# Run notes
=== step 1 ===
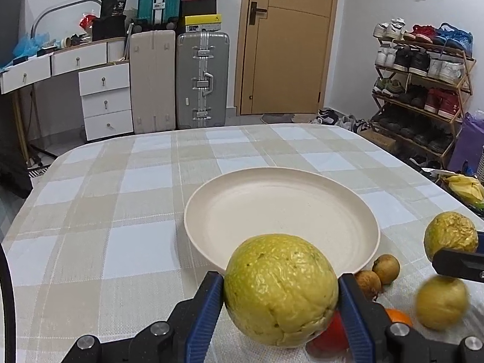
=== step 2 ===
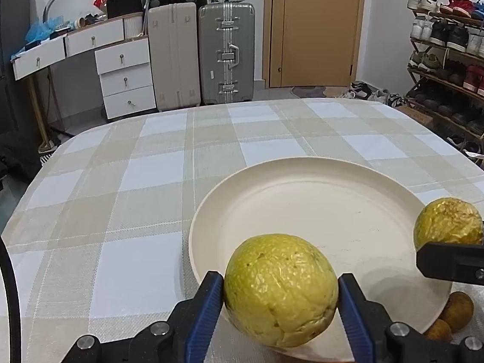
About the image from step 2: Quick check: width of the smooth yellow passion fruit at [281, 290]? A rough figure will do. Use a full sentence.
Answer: The physical width of the smooth yellow passion fruit at [281, 290] comes out to 49 millimeters.
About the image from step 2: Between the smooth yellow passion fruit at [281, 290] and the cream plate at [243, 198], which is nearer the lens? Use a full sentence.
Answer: Between the cream plate at [243, 198] and the smooth yellow passion fruit at [281, 290], the lens is nearest to the smooth yellow passion fruit.
